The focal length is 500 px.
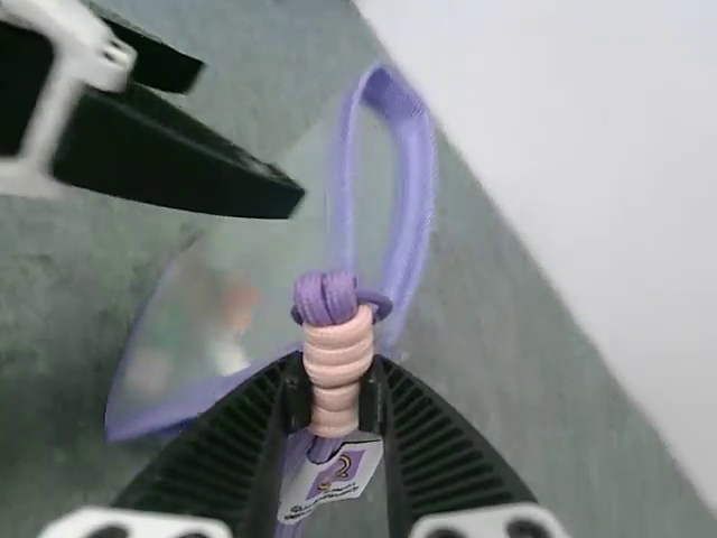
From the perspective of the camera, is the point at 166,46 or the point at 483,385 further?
the point at 483,385

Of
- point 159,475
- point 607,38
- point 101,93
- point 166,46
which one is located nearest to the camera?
point 159,475

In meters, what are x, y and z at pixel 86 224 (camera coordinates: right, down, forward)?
(-0.174, -0.028, 0.312)

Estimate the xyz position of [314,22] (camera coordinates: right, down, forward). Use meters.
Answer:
(-0.054, -0.243, 0.500)

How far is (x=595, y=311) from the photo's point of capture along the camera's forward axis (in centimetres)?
48.8

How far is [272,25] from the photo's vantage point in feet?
1.543

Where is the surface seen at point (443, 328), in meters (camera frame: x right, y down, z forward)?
(0.060, 0.048, 0.413)

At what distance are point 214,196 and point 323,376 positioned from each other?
0.177 ft

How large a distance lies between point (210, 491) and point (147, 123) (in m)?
0.077

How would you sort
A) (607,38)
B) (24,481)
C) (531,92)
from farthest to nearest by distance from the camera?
(531,92)
(607,38)
(24,481)

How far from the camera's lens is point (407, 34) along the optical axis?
0.535 meters

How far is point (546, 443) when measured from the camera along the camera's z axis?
1.358 ft

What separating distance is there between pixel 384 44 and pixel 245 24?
15.6cm

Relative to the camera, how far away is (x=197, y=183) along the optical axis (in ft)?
0.408

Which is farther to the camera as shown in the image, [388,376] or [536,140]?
[536,140]

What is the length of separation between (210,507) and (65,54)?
8.9 centimetres

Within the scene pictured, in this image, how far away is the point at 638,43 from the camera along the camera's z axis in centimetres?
38.9

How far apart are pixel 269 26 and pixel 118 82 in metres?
0.405

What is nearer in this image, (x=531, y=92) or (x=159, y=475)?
(x=159, y=475)

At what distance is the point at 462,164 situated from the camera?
518mm

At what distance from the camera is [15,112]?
10.4 cm

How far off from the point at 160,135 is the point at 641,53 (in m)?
0.400

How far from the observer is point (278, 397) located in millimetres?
105
